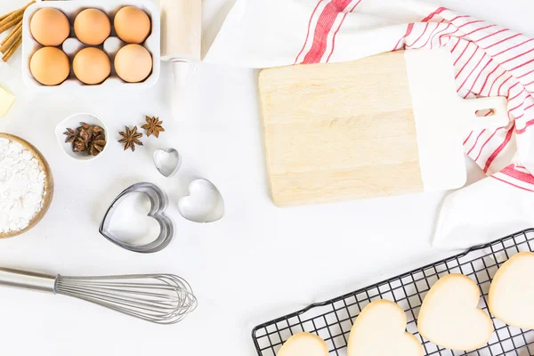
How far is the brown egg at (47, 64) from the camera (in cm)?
70.1
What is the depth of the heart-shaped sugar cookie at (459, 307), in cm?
82.8
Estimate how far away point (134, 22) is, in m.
0.72
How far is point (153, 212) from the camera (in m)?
0.83
